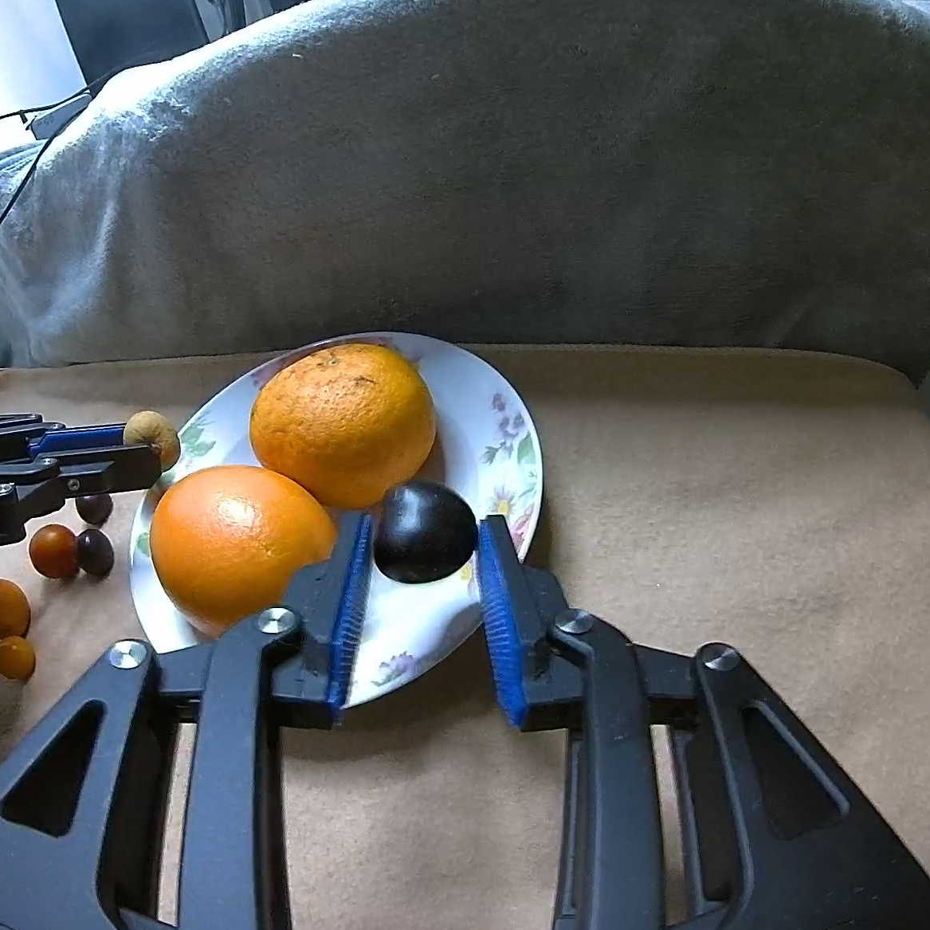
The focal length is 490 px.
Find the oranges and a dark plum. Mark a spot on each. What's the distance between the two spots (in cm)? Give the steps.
Oranges: pixel (239, 541), depth ≈ 13.4 cm
Dark plum: pixel (424, 530), depth ≈ 11.4 cm
Difference across the image ≈ 5.5 cm
Depth difference = 13.4 - 11.4 = 2.0 cm
Total distance = √(difference across the image² + depth difference²) = √(5.5² + 2.0²) = 5.9 cm
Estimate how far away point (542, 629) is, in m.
0.07
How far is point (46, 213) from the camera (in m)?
0.24
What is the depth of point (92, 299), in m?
0.26
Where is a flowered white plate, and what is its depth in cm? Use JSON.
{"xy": [510, 425], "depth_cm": 18.6}
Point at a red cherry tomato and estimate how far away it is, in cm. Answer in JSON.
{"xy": [52, 549], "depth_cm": 20.9}
